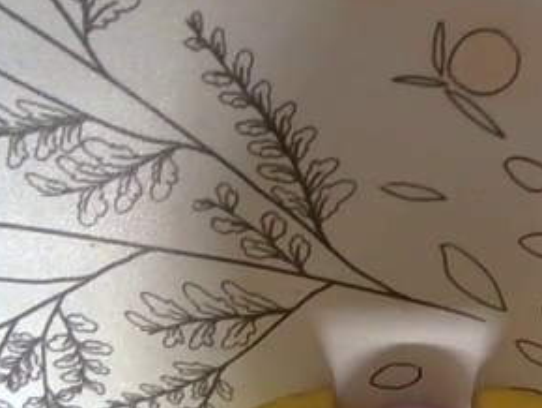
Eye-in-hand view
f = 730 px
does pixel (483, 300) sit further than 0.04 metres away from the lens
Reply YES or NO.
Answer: YES.
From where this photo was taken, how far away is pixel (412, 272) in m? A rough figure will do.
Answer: About 0.08 metres.
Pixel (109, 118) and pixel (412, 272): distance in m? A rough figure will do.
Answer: About 0.04 metres.
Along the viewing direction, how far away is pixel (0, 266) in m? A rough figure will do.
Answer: About 0.09 metres.
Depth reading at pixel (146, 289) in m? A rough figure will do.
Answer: About 0.09 metres.
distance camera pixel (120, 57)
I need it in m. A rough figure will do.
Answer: About 0.07 metres.
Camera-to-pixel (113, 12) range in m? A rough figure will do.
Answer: About 0.07 metres.
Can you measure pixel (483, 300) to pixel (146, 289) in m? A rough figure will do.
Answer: About 0.04 metres.
